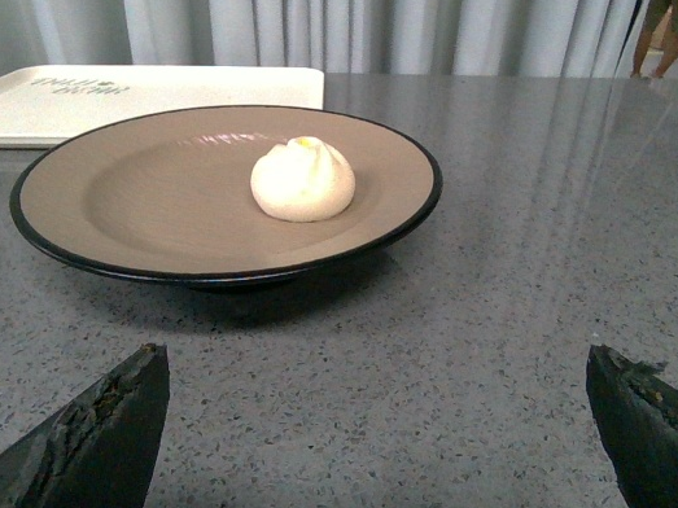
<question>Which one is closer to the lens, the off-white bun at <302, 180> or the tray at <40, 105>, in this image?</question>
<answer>the off-white bun</answer>
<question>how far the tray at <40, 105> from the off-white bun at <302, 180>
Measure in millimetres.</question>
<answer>417 millimetres</answer>
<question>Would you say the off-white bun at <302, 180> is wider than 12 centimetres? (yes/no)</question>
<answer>no</answer>
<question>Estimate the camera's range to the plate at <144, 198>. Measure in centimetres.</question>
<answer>29.9 centimetres</answer>
